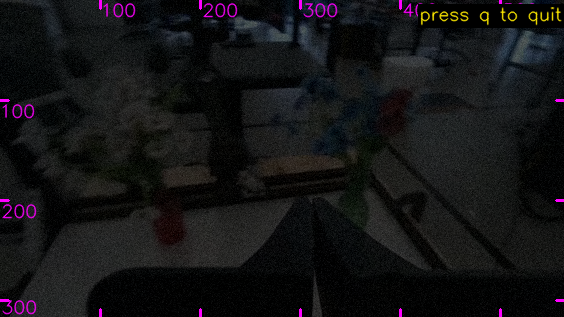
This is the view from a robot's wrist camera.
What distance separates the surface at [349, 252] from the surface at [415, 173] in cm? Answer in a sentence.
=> That's roughly 240 cm.
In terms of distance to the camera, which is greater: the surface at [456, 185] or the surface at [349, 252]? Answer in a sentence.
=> It would be the surface at [456, 185].
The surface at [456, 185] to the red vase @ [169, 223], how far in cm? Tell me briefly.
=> Close to 218 cm.
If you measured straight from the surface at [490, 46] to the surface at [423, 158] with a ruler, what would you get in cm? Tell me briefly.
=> About 412 cm.
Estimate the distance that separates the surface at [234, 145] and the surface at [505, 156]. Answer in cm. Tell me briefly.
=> 271 cm
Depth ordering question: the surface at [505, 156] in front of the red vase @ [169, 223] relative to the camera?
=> no
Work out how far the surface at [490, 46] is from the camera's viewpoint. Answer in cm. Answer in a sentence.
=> The surface at [490, 46] sits about 504 cm away.
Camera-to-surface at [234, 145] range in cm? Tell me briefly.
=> Somewhere near 63 cm.
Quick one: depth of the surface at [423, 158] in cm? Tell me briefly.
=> Approximately 242 cm.
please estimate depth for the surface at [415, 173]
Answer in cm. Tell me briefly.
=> About 224 cm.
